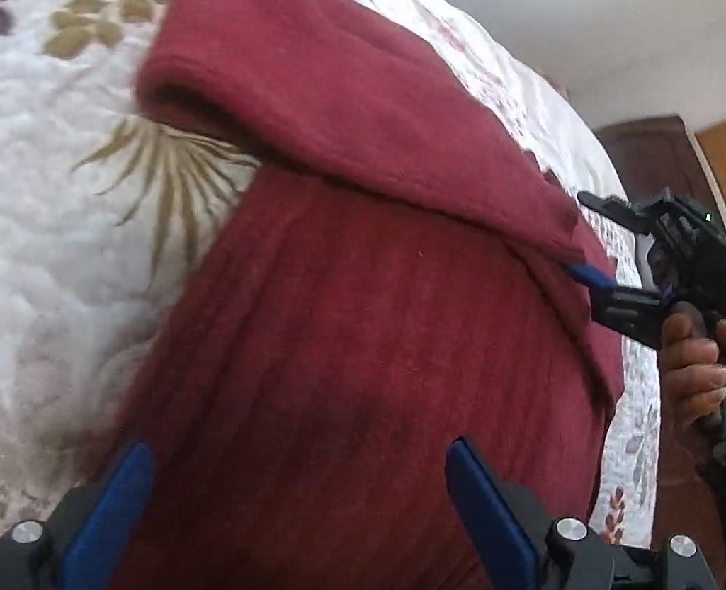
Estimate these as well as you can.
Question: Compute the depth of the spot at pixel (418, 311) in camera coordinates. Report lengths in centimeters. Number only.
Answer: 20.7

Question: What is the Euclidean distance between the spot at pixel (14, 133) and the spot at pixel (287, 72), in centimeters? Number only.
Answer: 13.2

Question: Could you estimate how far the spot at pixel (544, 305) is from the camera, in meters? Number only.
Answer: 0.275

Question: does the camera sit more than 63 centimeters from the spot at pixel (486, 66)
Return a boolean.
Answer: True

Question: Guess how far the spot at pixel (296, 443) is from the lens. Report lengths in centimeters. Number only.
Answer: 16.5

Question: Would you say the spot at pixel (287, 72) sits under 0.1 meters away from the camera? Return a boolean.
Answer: False

